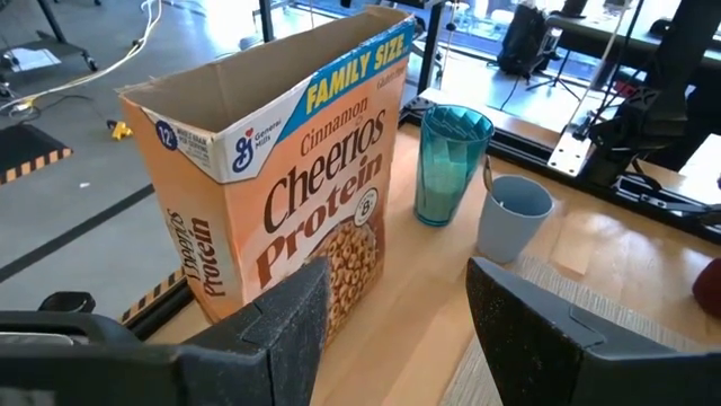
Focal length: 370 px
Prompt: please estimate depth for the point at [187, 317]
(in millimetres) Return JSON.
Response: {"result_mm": 414}

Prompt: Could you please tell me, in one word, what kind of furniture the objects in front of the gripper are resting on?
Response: Table

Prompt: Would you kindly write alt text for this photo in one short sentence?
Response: A gripper reaches over a wooden table holding an open box of Cinnamon Cheerios Protein, a teal tumbler and a light grey-blue cup.

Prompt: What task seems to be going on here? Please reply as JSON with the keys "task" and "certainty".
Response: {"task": "handling items on a tabletop, possibly to prepare or clear a breakfast", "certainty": "low"}

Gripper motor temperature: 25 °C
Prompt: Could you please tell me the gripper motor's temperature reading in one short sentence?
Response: The gripper motor's temperature reads 25 °C.

